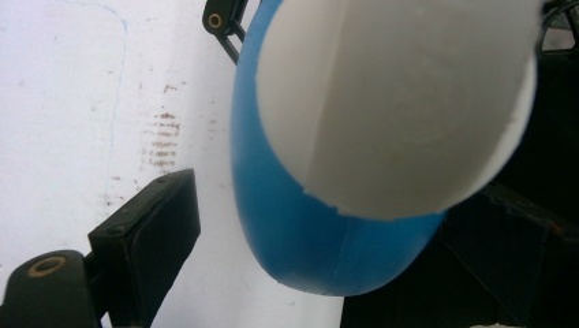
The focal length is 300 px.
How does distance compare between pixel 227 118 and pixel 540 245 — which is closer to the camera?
pixel 540 245

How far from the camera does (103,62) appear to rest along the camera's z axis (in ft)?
1.137

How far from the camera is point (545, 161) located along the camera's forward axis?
352 millimetres

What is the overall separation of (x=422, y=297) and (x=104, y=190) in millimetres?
470

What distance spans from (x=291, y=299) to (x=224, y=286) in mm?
82

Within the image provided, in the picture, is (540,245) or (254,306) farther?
(254,306)

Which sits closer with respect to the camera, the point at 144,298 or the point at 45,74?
the point at 144,298

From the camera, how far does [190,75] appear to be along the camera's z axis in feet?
1.145

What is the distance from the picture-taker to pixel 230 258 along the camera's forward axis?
13.85 inches

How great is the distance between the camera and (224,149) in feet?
1.151

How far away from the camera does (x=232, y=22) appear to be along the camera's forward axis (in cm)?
12.1

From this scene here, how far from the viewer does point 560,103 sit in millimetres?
357

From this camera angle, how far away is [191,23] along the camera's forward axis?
0.348m

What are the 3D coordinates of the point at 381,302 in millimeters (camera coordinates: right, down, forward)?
(148, 223, 475)

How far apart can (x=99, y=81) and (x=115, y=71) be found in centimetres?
2.2

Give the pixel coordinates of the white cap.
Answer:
[403,103]

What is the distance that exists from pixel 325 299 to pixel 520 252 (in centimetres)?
32.5

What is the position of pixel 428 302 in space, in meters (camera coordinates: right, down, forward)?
(0.212, 0.212, 0.451)
